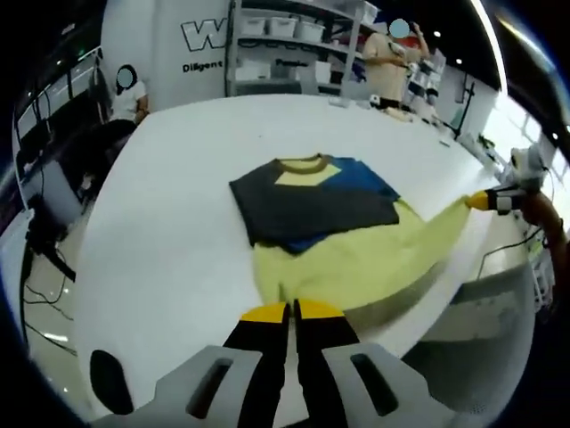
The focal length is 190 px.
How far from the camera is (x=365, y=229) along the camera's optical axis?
31.0cm

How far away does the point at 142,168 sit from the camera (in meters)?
0.375

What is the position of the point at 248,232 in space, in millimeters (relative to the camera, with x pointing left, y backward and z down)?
(58, -270, 27)

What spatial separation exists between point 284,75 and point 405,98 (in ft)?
7.708

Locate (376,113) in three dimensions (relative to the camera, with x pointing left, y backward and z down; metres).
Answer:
(-0.543, -0.971, -0.620)

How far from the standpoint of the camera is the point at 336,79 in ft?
7.744

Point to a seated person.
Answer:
(126, 97)

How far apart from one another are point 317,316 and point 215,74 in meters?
2.748

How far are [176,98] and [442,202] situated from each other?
2.781 meters

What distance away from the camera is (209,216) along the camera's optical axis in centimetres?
29.5

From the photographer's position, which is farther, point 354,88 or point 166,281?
point 354,88

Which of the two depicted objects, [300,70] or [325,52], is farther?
[325,52]

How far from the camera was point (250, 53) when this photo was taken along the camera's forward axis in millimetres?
1815

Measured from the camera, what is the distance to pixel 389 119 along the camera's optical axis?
0.941 meters

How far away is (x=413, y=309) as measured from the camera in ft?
0.691

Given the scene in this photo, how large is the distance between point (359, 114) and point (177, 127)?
868mm

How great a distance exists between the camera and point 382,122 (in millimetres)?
841
